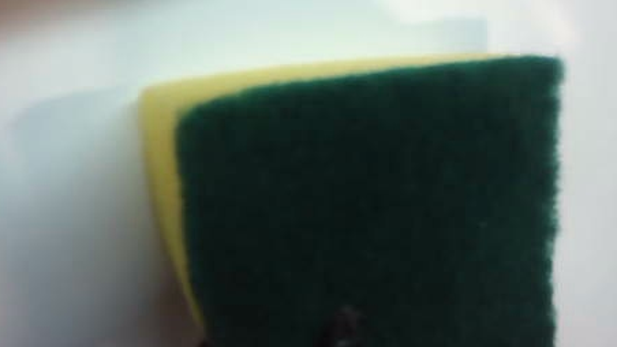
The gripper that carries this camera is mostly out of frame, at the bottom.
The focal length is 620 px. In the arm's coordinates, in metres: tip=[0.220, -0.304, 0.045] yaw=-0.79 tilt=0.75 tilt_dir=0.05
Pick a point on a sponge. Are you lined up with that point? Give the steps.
Sponge: pixel (376, 187)
Where the gripper would land if lowered straight down: (285, 336)
Gap right in the picture ≈ 0.013 m
Gap up in the picture ≈ 0.023 m
Picture right, in the arm's axes = (cos(yaw), sin(yaw)) = (cos(-0.79), sin(-0.79)) = (0.704, -0.710)
Picture up, in the arm's axes = (-sin(yaw), cos(yaw)) = (0.710, 0.704)
Move = gap right * picture right + gap up * picture up = 0.013 * (0.704, -0.710) + 0.023 * (0.710, 0.704) = (0.025, 0.007) m
New position = tip + move = (0.220, -0.304) + (0.025, 0.007) = (0.245, -0.297) m
Distance to move = sqrt(0.025^2 + 0.007^2) = 0.026 m
Lined up (within 0.02 m)? 0.026 >= 0.02, so no
